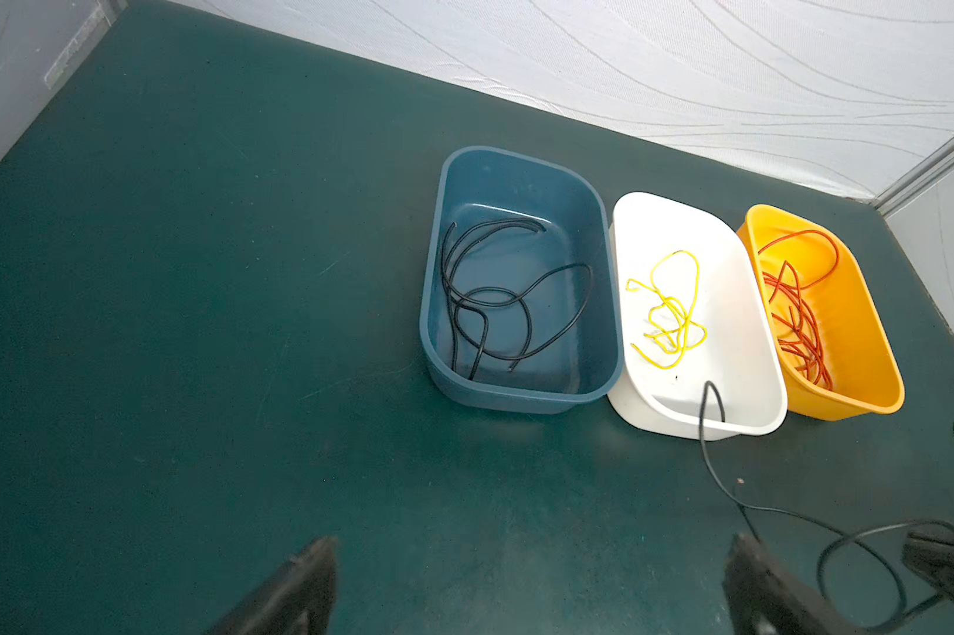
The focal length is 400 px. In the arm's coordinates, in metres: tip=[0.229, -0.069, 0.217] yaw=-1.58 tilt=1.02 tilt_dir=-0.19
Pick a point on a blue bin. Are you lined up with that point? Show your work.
Blue bin: pixel (522, 396)
Going straight down, the gripper lands at: (435, 577)
Offset right in the picture ~ 0.043 m
Offset up in the picture ~ 0.103 m
Picture right, in the arm's axes = (cos(yaw), sin(yaw)) = (cos(-1.58), sin(-1.58)) = (-0.009, -1.000)
Picture up, in the arm's axes = (-sin(yaw), cos(yaw)) = (1.000, -0.009)
Move = offset right * picture right + offset up * picture up = 0.043 * (-0.009, -1.000) + 0.103 * (1.000, -0.009) = (0.103, -0.044) m
New position = tip + move = (0.229, -0.069) + (0.103, -0.044) = (0.332, -0.113) m
Distance to move = sqrt(0.103**2 + (-0.044)**2) = 0.112 m
Lined up (within 0.02 m)? 0.112 >= 0.02, so no
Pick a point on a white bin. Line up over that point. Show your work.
White bin: pixel (733, 291)
Going straight down, the gripper lands at: (435, 577)
Offset right in the picture ~ 0.293 m
Offset up in the picture ~ 0.256 m
Picture right, in the arm's axes = (cos(yaw), sin(yaw)) = (cos(-1.58), sin(-1.58)) = (-0.009, -1.000)
Picture up, in the arm's axes = (-sin(yaw), cos(yaw)) = (1.000, -0.009)
Move = offset right * picture right + offset up * picture up = 0.293 * (-0.009, -1.000) + 0.256 * (1.000, -0.009) = (0.253, -0.295) m
New position = tip + move = (0.229, -0.069) + (0.253, -0.295) = (0.482, -0.364) m
Distance to move = sqrt(0.253**2 + (-0.295)**2) = 0.389 m
Lined up to begin with (within 0.02 m)? 0.389 >= 0.02, so no
